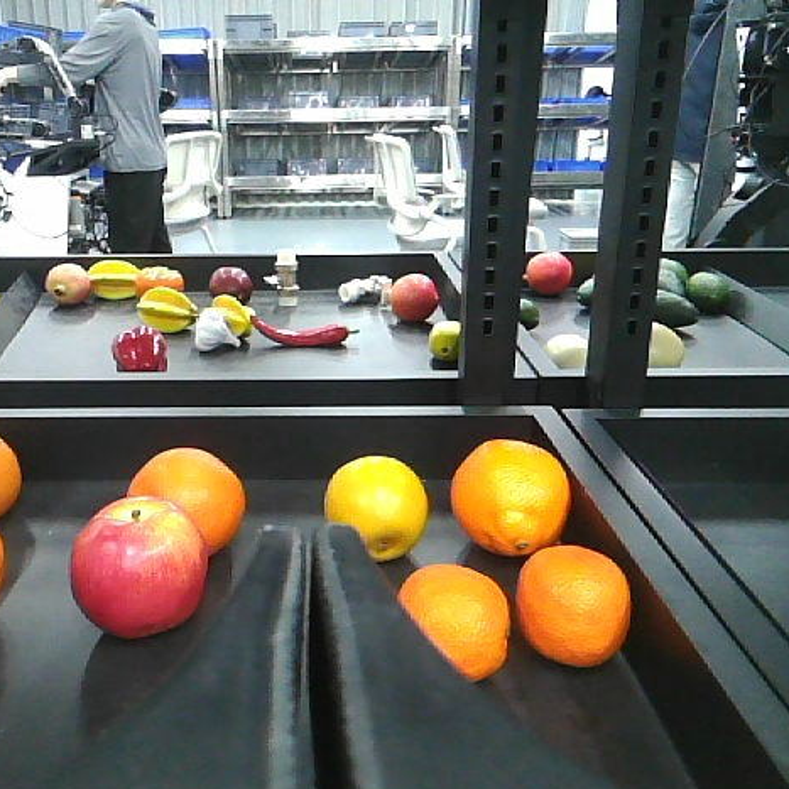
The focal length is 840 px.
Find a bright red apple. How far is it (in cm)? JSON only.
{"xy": [139, 565], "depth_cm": 55.7}
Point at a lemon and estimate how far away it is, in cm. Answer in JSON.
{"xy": [375, 494], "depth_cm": 65.1}
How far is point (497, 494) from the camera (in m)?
0.655
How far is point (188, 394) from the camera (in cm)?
91.3
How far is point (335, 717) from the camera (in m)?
0.087
